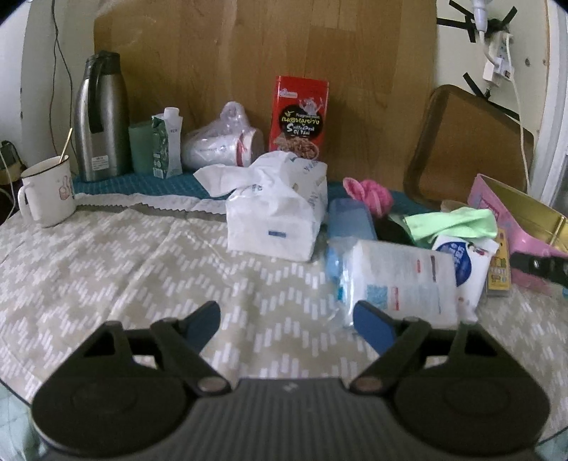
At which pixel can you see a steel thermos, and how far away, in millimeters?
(101, 117), 354 millimeters

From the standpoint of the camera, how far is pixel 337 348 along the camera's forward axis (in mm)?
175

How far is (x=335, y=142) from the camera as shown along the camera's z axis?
503 mm

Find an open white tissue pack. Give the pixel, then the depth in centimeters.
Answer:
[277, 213], 23.1 centimeters

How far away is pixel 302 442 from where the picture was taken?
0.039 metres

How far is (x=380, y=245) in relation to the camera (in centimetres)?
18.2

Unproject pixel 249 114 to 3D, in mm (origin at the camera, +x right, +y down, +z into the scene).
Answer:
(-83, -256, 471)

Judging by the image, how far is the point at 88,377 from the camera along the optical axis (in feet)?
0.156

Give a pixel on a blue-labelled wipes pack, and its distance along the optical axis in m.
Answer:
(462, 255), 0.226 m

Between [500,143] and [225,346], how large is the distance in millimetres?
668

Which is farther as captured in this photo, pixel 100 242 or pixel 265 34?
pixel 265 34

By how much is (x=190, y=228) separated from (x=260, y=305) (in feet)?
0.452

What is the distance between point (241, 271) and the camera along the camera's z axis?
0.766ft

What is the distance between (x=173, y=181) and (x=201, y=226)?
0.582ft

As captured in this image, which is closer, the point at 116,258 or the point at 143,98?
the point at 116,258

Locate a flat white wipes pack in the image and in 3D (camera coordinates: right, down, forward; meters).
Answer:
(401, 287), at (0.077, 0.031, 0.170)

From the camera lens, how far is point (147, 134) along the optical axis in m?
0.396

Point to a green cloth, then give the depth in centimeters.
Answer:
(451,223), 24.1 centimeters

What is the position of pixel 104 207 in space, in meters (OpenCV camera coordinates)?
(-0.268, -0.052, 0.307)

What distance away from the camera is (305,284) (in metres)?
0.228

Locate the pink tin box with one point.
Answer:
(518, 220)

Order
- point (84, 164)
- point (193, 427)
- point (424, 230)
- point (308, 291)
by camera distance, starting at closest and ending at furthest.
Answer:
point (193, 427) < point (308, 291) < point (424, 230) < point (84, 164)

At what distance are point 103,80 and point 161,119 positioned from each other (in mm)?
162
